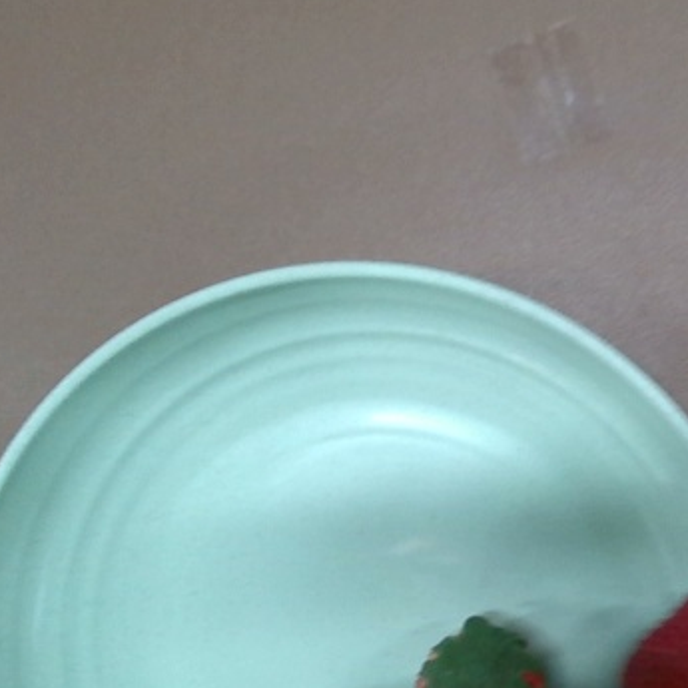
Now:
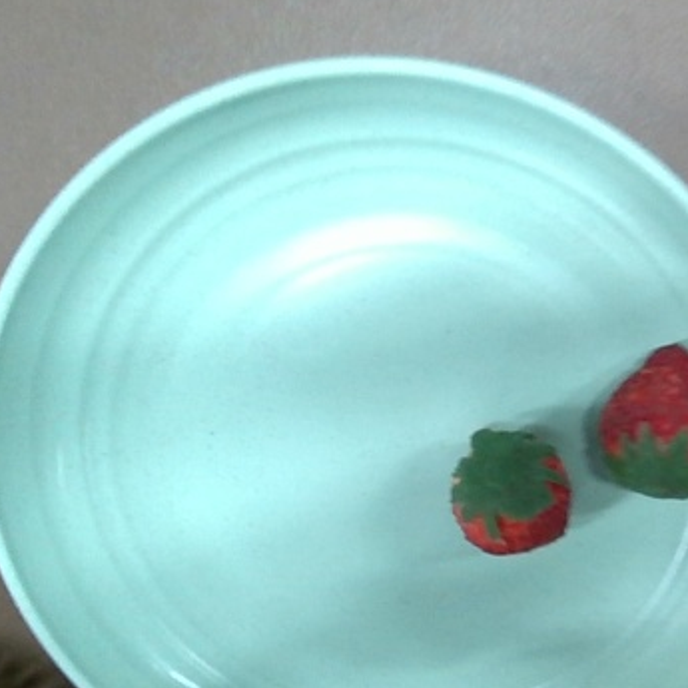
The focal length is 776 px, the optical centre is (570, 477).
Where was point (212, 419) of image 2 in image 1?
[196, 580]
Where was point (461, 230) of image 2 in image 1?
[457, 421]
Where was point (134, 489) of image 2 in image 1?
[109, 641]
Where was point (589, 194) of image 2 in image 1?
[580, 397]
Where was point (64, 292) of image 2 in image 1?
[77, 447]
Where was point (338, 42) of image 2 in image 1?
[365, 248]
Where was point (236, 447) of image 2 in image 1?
[214, 610]
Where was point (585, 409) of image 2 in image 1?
[566, 609]
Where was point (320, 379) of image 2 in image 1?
[304, 551]
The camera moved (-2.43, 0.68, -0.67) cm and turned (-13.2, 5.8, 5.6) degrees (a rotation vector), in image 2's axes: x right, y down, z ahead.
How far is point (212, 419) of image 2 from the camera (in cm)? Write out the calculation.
Match in image 1: (196, 580)
Lens distortion: small
Without the rotation = (196, 580) rotated by (13.2, -5.8, -5.6) degrees = (102, 443)
Disparity in x = 102 - 212 = -110 px
Pixels from centre = 102 - 570 = -468 px
Depth = (focal length × move right - pixels from centre × move ahead) / disparity = (776 × (-2.43) - (-468) × (-0.67)) / (-110) = (-1885.68 - 313.56) / (-110) = -2199.24 / (-110) = 20.0 cm
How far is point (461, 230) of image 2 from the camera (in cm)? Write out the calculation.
Match in image 1: (457, 421)
Lens distortion: small
Without the rotation = (457, 421) rotated by (13.2, -5.8, -5.6) degrees = (354, 248)
Disparity in x = 354 - 461 = -107 px
Pixels from centre = 354 - 570 = -216 px
Depth = (focal length × move right - pixels from centre × move ahead) / disparity = (776 × (-2.43) - (-216) × (-0.67)) / (-107) = (-1885.68 - 144.72) / (-107) = -2030.4 / (-107) = 19.0 cm
